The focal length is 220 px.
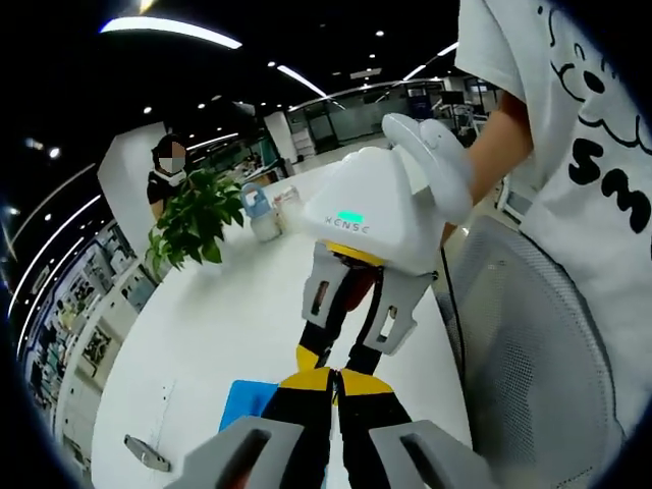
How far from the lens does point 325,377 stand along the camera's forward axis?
0.320 feet

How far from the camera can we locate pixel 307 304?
6.50 inches

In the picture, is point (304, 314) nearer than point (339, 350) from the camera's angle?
Yes

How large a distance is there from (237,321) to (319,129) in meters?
6.301

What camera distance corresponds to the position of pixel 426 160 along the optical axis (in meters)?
0.073

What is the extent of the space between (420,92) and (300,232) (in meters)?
5.613

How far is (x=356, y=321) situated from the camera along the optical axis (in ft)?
1.163

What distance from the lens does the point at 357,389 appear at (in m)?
0.083

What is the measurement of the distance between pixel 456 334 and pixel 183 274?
1000mm

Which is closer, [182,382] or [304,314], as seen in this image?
[304,314]

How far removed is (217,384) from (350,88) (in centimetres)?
641.3

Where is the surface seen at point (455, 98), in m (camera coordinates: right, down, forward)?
(2.283, -3.159, 2.717)

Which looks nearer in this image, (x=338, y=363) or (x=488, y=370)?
(x=488, y=370)

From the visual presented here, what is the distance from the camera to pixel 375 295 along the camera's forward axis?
14.6 cm

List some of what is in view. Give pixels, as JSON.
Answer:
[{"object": "mesh chair", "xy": [530, 347]}]

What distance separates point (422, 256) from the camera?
88 millimetres

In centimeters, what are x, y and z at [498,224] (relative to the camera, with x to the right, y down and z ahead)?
(20.8, -4.9, 21.5)

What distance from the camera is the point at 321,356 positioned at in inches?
6.30
